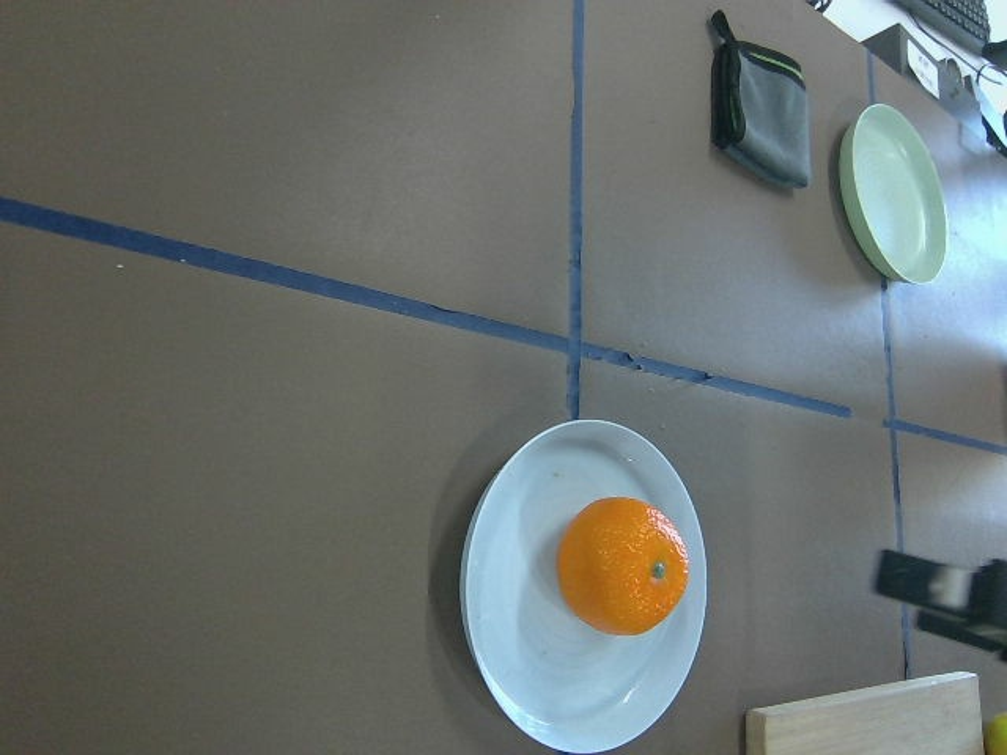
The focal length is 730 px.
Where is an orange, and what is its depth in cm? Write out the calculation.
Position in the image: (620, 559)
Edges: (574, 518), (669, 613)
Size in the image = sqrt((669 - 574)^2 + (613 - 518)^2) = 134 px
Actual size: about 7.3 cm
Distance = focal length * actual size / size in the image = 730 * 7.3 / 134 = 39.8 cm
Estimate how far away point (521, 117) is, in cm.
46.9
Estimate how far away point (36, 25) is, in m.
0.311
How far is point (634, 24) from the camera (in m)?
0.552
